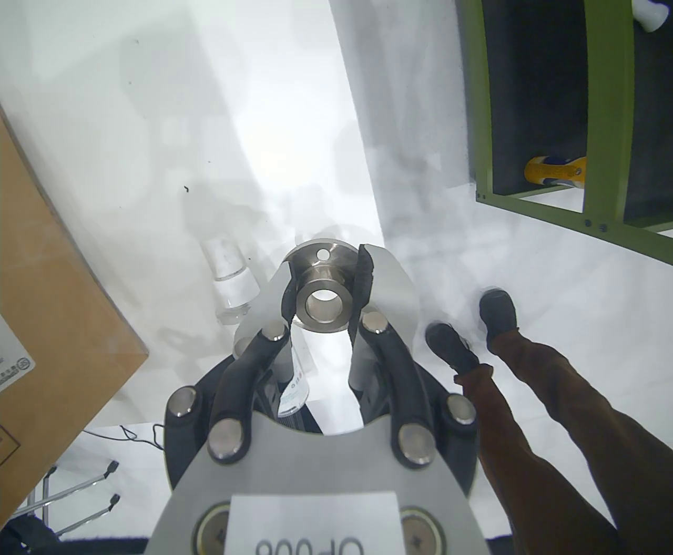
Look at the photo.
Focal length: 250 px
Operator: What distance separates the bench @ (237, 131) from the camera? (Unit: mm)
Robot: Maybe 147 mm.
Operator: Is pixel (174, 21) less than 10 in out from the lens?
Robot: Yes
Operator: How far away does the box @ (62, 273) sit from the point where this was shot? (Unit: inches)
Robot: It's roughly 6.9 in from the lens.
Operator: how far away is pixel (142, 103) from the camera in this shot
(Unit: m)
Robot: 0.144 m from the camera.
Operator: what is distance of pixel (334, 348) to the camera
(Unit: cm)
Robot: I'd say 20.6 cm.
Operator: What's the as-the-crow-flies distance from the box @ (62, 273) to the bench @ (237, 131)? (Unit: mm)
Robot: My estimate is 165 mm.
